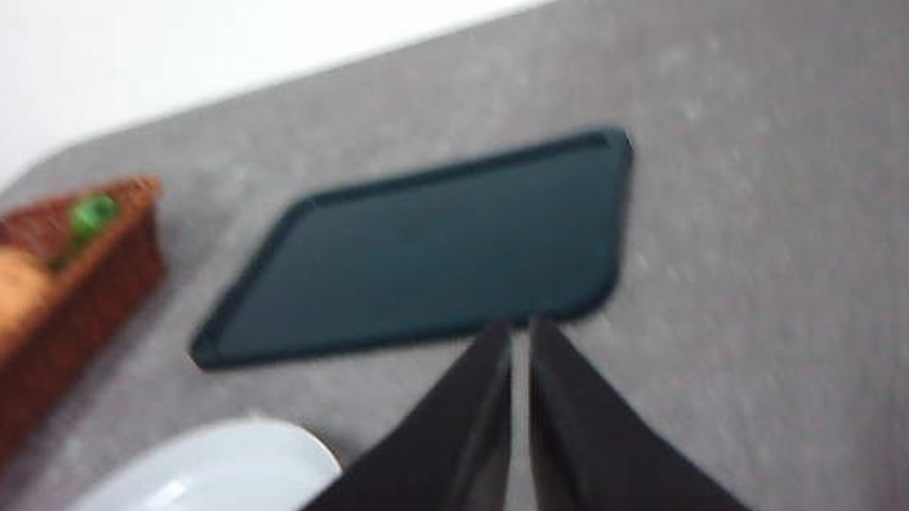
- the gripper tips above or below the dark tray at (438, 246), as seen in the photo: Below.
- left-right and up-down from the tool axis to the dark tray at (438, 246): Left by 4.7 centimeters / down by 14.0 centimeters.
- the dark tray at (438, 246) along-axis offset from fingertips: 29.8 centimeters.
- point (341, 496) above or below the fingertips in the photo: Below.
